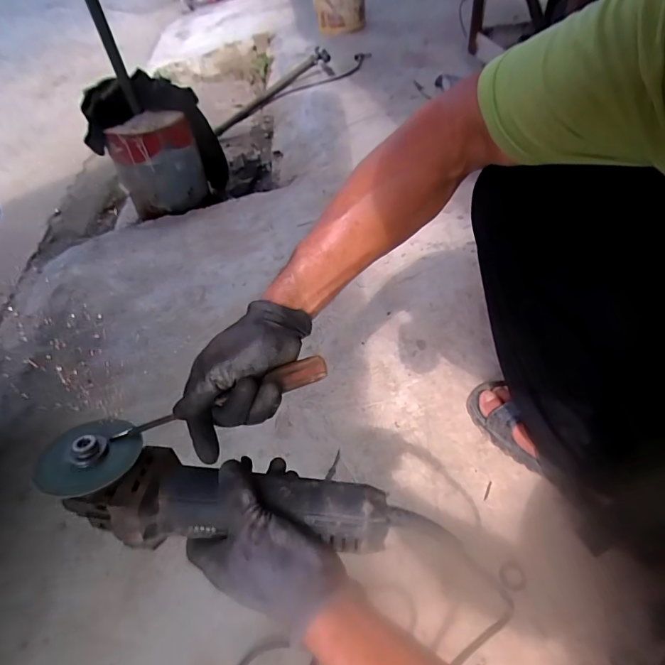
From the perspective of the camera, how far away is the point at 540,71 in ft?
0.872

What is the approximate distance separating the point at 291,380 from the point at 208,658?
39.5 centimetres

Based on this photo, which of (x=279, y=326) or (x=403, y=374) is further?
(x=403, y=374)

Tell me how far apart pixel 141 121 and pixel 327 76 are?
98.4 centimetres

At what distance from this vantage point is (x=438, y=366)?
71.8cm

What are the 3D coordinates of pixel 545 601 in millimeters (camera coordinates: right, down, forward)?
(257, 325, 488)

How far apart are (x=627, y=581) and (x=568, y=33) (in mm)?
584

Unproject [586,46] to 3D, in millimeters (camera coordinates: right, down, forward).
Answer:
(153, -172, 243)

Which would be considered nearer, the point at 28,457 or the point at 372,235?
the point at 372,235

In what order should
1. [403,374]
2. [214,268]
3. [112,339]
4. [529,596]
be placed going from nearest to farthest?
[529,596] < [403,374] < [112,339] < [214,268]

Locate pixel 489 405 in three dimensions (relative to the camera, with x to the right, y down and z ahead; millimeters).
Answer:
(240, 112, 619)

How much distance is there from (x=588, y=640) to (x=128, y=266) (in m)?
1.213

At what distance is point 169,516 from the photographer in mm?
332

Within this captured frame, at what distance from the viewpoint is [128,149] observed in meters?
1.168

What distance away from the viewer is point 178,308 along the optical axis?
97.6 cm

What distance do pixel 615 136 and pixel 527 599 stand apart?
510 mm

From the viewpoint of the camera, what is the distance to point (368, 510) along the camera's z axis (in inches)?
12.77

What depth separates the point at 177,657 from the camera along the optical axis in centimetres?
51.1

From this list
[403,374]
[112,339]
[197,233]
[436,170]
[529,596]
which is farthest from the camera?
[197,233]

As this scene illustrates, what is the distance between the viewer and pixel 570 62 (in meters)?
0.250

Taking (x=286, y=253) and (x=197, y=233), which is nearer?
(x=286, y=253)

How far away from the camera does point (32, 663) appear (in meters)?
0.529

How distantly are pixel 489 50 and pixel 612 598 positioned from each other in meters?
1.874
